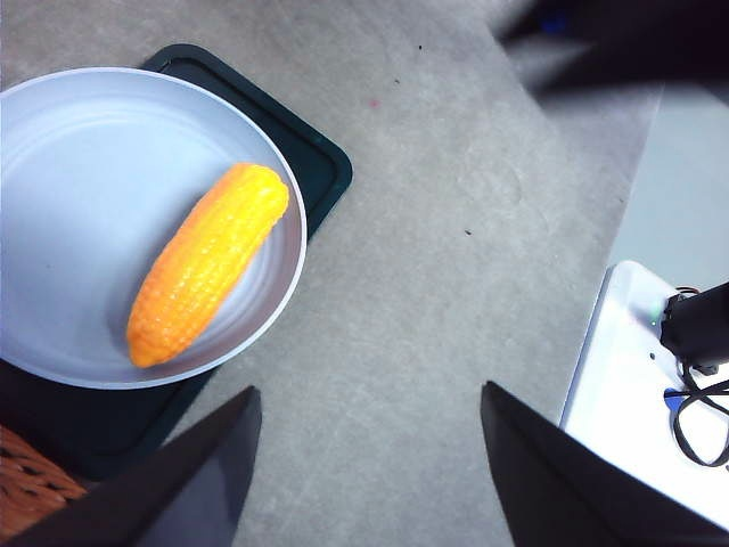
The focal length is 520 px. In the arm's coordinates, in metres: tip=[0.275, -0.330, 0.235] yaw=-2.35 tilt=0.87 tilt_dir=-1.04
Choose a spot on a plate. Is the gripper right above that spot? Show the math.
Plate: at (67, 148)
Going straight down, the gripper lands at: (268, 482)
Offset right in the image ≈ -0.145 m
Offset up in the image ≈ 0.188 m
Image right, in the arm's axes = (cos(yaw), sin(yaw)) = (cos(-2.35), sin(-2.35)) = (-0.703, -0.711)
Image up, in the arm's axes = (-sin(yaw), cos(yaw)) = (0.711, -0.703)
Move = offset right × image right + offset up × image up = -0.145 × (-0.703, -0.711) + 0.188 × (0.711, -0.703) = (0.236, -0.029) m
Target = tip + move = (0.275, -0.330) + (0.236, -0.029) = (0.511, -0.359) m
Distance to move = √(0.236² + (-0.029)²) = 0.238 m
Lined up (within 0.02 m)? 0.238 ≥ 0.02, so no
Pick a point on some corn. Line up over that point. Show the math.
Corn: at (206, 261)
Going straight down, the gripper lands at: (268, 482)
Offset right in the image ≈ -0.052 m
Offset up in the image ≈ 0.108 m
Image right, in the arm's axes = (cos(yaw), sin(yaw)) = (cos(-2.35), sin(-2.35)) = (-0.703, -0.711)
Image up, in the arm's axes = (-sin(yaw), cos(yaw)) = (0.711, -0.703)
Move = offset right × image right + offset up × image up = -0.052 × (-0.703, -0.711) + 0.108 × (0.711, -0.703) = (0.113, -0.039) m
Target = tip + move = (0.275, -0.330) + (0.113, -0.039) = (0.388, -0.369) m
Distance to move = √(0.113² + (-0.039)²) = 0.120 m
Already lined up (within 0.02 m)? 0.120 ≥ 0.02, so no
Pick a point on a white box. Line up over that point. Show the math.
White box: at (638, 389)
Going straight down, the gripper lands at: (268, 482)
Offset right in the image ≈ 0.296 m
Offset up in the image ≈ 0.080 m
Image right, in the arm's axes = (cos(yaw), sin(yaw)) = (cos(-2.35), sin(-2.35)) = (-0.703, -0.711)
Image up, in the arm's axes = (-sin(yaw), cos(yaw)) = (0.711, -0.703)
Move = offset right × image right + offset up × image up = 0.296 × (-0.703, -0.711) + 0.080 × (0.711, -0.703) = (-0.151, -0.267) m
Target = tip + move = (0.275, -0.330) + (-0.151, -0.267) = (0.124, -0.597) m
Distance to move = √((-0.151)² + (-0.267)²) = 0.307 m
Already lined up (within 0.02 m)? 0.307 ≥ 0.02, so no
